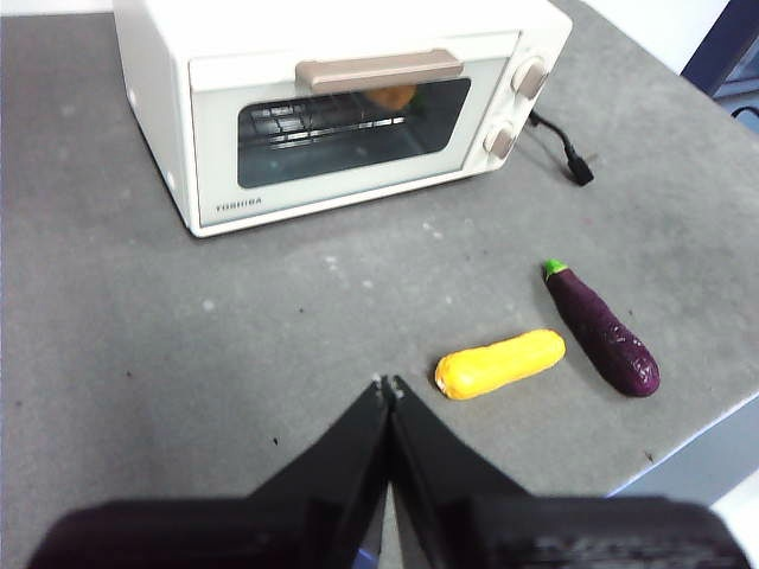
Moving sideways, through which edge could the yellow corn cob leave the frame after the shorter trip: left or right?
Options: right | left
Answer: right
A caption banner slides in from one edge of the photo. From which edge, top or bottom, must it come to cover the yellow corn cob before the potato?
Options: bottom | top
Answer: bottom
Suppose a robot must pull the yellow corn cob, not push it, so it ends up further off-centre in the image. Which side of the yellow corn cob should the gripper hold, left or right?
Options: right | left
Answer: right
